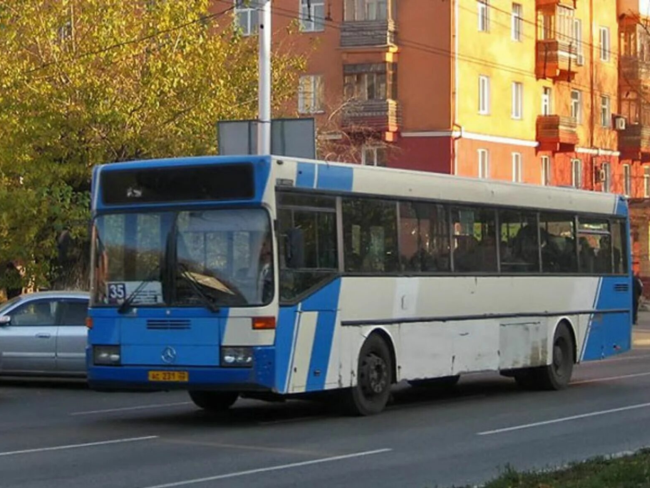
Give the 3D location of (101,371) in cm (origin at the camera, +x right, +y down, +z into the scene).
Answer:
(-258, 147, 1635)

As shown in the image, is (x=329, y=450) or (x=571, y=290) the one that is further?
(x=571, y=290)

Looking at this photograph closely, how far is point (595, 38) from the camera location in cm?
6439

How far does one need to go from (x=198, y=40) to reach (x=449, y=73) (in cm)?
2271

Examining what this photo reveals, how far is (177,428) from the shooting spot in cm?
1630

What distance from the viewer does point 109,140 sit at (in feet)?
99.1

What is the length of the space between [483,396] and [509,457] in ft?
24.7

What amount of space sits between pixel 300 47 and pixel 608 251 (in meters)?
29.5

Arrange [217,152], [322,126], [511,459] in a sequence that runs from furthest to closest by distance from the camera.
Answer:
[322,126]
[217,152]
[511,459]

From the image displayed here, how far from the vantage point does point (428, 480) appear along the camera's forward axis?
475 inches

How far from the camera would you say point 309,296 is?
16424 millimetres

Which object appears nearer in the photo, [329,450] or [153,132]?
[329,450]

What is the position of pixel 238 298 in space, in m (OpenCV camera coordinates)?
(-0.97, 0.61, 15.85)

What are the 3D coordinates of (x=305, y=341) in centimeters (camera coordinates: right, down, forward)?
(-22, 112, 1628)

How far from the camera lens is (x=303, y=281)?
53.7 feet

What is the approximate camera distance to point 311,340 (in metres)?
16.4

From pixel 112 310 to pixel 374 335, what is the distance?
3359 millimetres

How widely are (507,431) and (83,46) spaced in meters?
17.4

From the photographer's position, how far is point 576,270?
2272cm

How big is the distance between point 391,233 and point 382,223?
20 centimetres

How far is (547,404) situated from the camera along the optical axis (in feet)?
64.8

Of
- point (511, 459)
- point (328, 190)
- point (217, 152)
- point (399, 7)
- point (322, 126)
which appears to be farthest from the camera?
point (399, 7)

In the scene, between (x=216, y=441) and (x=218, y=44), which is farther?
(x=218, y=44)
